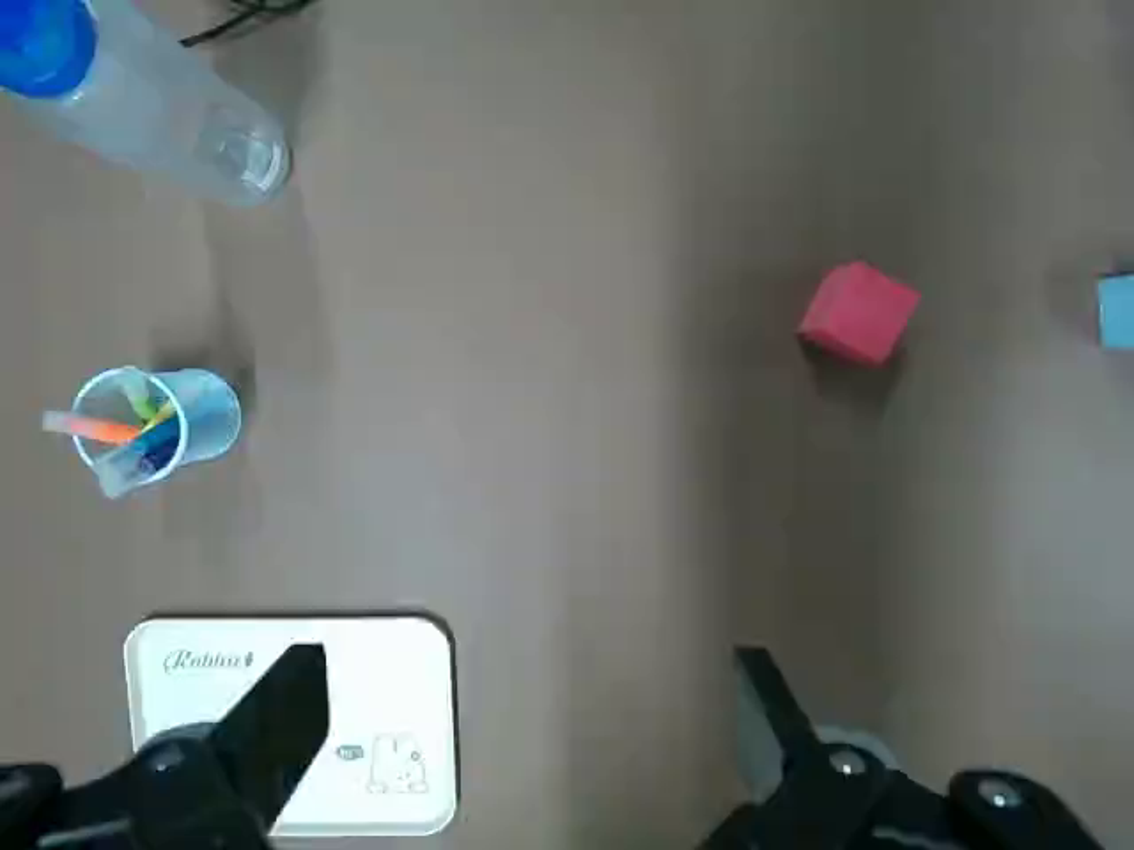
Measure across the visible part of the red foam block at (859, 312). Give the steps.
Physical size ≈ 7.5 cm
Edge pixels: (818, 292), (900, 333)
Size in pixels = sqrt((900 - 818)^2 + (333 - 292)^2) = 92 px
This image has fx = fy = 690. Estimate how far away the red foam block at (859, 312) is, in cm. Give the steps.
Distance = focal length * physical size / size in pixels = 690 * 7.5 / 92 = 56.2 cm
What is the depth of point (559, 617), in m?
0.640
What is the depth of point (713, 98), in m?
0.584
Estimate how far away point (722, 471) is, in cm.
62.4
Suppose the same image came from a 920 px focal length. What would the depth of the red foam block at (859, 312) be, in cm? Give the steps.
Distance = focal length * physical size / size in pixels = 920 * 7.5 / 92 = 75.0 cm
